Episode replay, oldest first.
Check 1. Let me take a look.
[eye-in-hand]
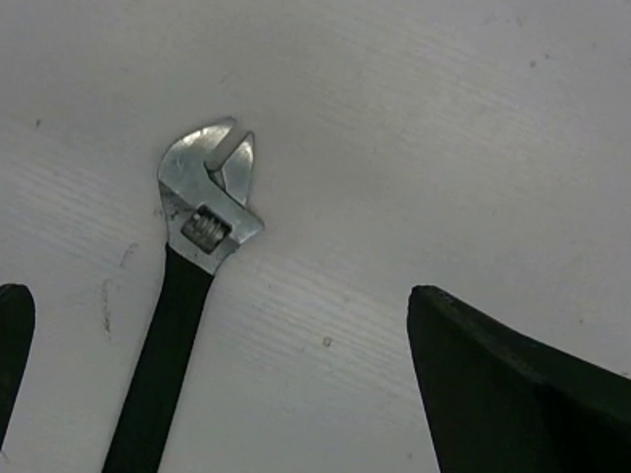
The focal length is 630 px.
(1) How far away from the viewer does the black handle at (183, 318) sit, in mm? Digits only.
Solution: 261
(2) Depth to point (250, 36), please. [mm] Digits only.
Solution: 247
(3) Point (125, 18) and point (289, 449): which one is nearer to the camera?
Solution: point (125, 18)
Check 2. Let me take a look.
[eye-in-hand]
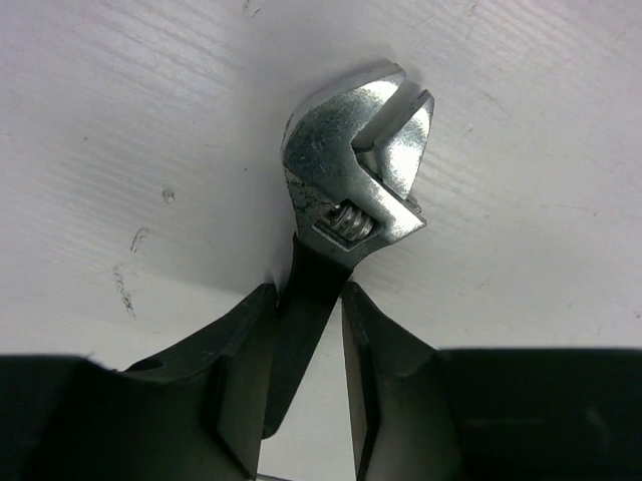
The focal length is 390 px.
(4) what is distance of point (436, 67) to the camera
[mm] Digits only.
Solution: 101
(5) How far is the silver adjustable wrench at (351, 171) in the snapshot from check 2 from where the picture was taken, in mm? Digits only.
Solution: 107
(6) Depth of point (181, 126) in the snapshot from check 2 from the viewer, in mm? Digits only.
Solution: 108
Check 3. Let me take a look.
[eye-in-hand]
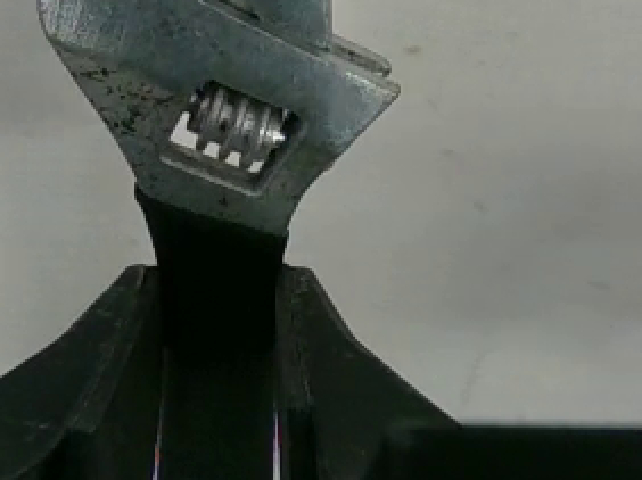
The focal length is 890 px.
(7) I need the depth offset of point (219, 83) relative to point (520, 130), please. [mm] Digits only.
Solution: -117
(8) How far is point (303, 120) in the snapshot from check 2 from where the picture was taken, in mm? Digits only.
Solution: 99
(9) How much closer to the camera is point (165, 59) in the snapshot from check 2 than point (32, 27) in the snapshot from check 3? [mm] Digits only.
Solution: 84
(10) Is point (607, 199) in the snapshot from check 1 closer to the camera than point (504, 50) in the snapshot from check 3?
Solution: no
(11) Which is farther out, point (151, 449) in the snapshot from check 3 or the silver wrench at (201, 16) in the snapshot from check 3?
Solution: point (151, 449) in the snapshot from check 3
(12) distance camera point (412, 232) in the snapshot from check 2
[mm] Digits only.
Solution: 120
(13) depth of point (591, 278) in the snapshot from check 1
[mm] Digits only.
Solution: 283
